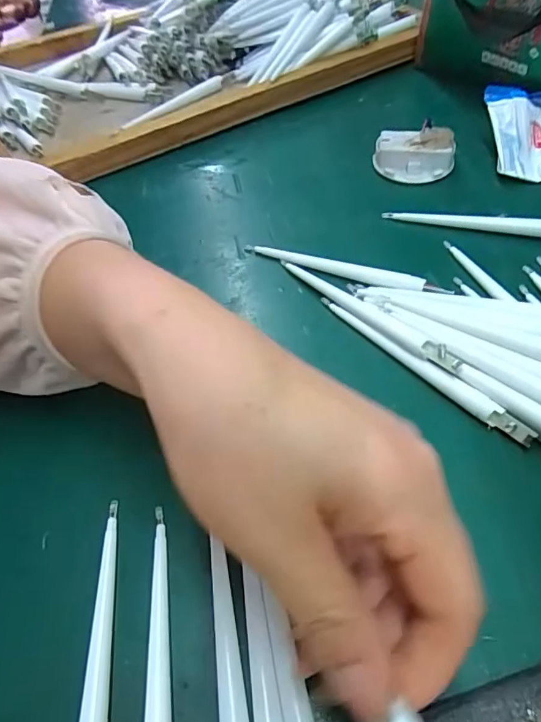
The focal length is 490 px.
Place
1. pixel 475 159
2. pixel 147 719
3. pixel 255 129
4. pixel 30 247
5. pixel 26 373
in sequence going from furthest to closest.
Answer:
pixel 255 129 → pixel 475 159 → pixel 26 373 → pixel 30 247 → pixel 147 719

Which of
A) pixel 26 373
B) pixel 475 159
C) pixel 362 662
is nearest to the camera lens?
pixel 362 662

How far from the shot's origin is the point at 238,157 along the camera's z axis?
1.443ft

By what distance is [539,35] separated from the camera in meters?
0.400

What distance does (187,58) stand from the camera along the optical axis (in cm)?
52.6

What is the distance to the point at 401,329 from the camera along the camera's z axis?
27.3 cm

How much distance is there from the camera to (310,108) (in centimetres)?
48.5

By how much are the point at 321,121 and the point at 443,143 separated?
0.447ft

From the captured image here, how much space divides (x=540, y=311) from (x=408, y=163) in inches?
7.15

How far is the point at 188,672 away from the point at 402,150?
0.375 m

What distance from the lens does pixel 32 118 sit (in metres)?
0.484

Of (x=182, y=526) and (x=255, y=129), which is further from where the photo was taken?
(x=255, y=129)

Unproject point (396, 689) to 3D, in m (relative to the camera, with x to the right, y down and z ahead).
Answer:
(0.037, 0.096, 0.135)

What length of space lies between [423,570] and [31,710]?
0.528 feet

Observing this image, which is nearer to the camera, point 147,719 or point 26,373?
point 147,719

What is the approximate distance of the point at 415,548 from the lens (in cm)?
12.7

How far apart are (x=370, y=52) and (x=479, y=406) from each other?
0.418 m

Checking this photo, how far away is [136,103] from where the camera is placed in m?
0.508

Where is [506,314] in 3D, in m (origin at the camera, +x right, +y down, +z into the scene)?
(0.131, -0.025, 0.264)

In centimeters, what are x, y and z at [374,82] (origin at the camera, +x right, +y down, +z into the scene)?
(11.0, -28.4, 51.3)

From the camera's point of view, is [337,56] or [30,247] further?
[337,56]

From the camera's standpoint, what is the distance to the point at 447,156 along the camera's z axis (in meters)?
0.383
